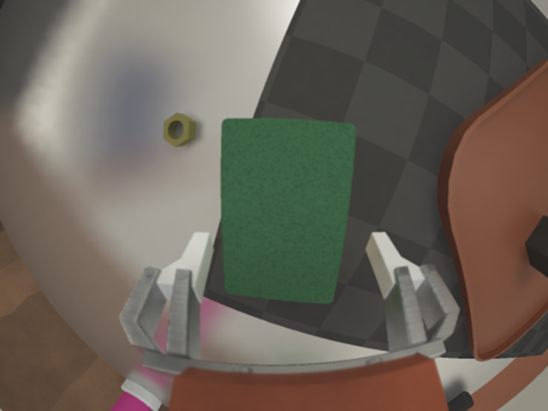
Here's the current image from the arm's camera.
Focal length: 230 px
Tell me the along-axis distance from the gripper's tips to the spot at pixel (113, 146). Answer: Approximately 0.073 meters
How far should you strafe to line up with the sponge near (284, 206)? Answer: 0.004 meters left
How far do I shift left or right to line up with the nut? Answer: 0.075 meters left
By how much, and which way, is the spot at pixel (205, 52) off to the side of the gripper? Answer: 0.053 meters left
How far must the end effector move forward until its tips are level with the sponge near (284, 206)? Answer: Approximately 0.008 meters
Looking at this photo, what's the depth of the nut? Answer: Approximately 0.136 meters
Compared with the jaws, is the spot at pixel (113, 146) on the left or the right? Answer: Left
